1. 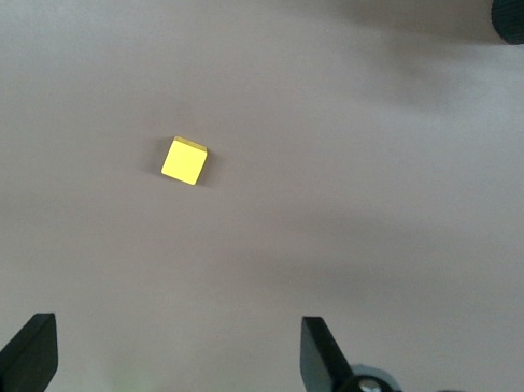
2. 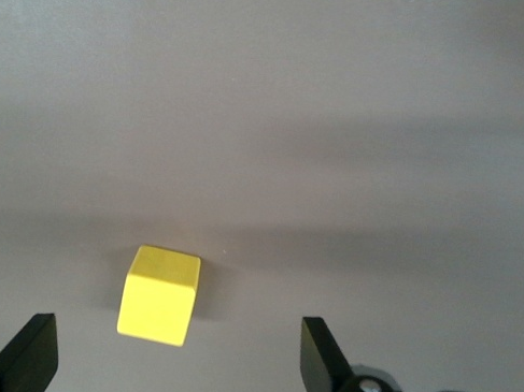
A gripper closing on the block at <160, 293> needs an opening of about 50 mm.
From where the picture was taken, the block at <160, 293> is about 289 mm away.
